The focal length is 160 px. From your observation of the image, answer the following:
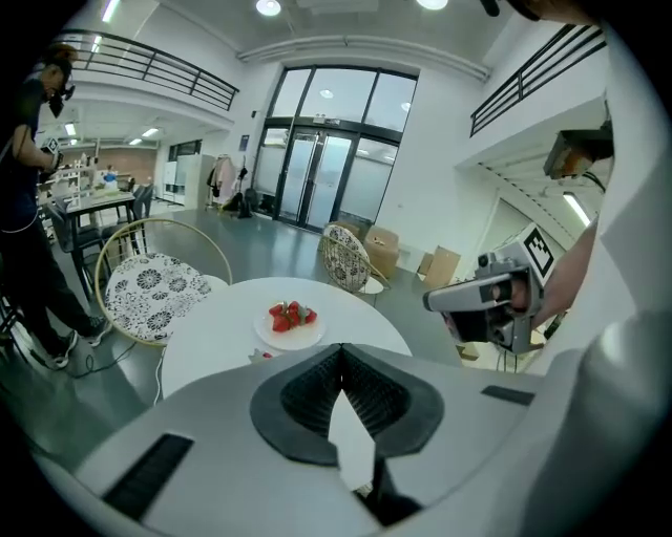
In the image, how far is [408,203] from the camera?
2.90m

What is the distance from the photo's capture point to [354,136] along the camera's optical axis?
2.92 m

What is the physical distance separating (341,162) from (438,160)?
2.03 metres

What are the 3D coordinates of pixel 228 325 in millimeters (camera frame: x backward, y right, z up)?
(-260, -213, -115)

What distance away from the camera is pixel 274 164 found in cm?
346.5

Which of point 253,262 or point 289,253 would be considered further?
point 289,253

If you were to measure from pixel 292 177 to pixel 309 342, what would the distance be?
410.3 centimetres

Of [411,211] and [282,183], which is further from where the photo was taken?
[282,183]

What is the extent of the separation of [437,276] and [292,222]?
362.9cm

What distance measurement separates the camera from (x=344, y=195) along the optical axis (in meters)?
3.40

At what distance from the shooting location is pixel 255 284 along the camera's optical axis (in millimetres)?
399

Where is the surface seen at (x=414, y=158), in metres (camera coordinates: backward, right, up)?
(-2.598, 1.482, 2.122)

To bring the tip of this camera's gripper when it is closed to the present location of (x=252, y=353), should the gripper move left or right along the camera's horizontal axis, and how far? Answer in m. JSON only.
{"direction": "left", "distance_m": 0.153}

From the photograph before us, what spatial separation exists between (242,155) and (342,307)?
471.7 cm

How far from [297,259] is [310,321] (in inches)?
84.49

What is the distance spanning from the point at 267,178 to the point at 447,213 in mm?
4331

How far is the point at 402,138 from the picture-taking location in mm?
2518

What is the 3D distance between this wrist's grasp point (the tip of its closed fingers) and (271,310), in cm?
25.1

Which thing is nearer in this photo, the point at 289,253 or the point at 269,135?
the point at 289,253

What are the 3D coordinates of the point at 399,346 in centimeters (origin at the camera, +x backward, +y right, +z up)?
(-33.6, 14.2, -18.9)

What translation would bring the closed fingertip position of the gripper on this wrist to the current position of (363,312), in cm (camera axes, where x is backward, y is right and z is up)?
(-32.1, 6.2, -7.5)

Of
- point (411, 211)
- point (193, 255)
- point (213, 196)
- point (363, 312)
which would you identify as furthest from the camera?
point (213, 196)

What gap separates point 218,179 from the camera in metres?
3.02

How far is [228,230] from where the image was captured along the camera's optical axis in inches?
103.97

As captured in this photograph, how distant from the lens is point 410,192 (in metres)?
2.83

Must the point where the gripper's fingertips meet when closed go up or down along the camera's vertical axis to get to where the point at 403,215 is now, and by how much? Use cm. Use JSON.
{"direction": "up", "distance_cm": 108.7}

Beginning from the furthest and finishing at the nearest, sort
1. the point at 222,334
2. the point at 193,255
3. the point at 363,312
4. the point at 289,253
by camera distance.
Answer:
the point at 289,253
the point at 193,255
the point at 363,312
the point at 222,334
